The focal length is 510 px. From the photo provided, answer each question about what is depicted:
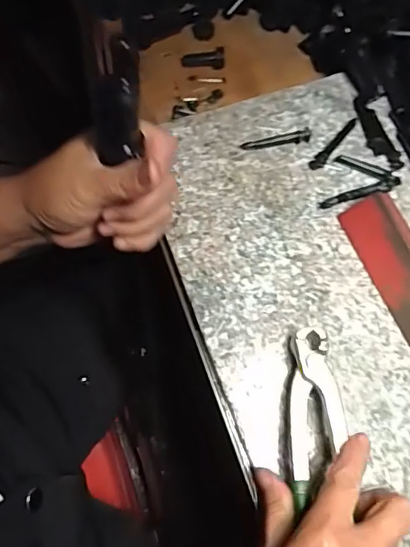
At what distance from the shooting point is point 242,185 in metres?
0.42

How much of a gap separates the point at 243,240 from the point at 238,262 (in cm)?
1.9

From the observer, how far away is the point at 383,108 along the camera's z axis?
0.46 meters

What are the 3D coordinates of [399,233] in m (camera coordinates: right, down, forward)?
(0.148, -0.031, 0.406)

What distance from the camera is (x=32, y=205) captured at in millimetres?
309

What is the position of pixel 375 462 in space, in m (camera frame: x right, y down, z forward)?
(0.119, 0.133, 0.366)

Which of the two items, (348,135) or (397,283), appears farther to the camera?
(348,135)

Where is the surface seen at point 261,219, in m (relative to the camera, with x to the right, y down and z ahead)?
(0.045, -0.043, 0.416)

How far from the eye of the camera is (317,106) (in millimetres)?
456

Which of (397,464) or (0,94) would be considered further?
(0,94)

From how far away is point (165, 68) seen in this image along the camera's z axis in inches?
19.23

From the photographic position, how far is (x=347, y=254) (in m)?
0.41

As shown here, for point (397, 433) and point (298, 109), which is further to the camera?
point (298, 109)

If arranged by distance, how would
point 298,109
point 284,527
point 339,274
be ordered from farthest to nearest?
point 298,109 > point 339,274 > point 284,527

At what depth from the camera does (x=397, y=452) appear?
1.211 ft

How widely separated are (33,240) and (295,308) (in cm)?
20.0

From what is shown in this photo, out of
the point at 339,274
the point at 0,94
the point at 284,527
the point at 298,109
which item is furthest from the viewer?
the point at 0,94

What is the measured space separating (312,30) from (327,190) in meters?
0.18

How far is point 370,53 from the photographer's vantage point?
45.9 cm

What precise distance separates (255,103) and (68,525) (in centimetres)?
36.9

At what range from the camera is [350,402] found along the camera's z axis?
1.239 feet

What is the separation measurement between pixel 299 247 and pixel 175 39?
247mm

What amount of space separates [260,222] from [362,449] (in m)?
0.18
